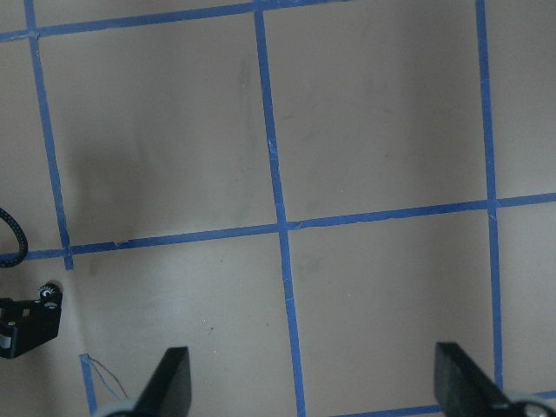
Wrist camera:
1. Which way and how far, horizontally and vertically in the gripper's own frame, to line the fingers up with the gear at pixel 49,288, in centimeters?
27.2cm to the left, 6.5cm down
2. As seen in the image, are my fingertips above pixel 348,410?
yes
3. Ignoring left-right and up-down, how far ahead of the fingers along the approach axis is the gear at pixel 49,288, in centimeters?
28.6cm
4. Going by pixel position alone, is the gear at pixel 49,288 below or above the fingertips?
above
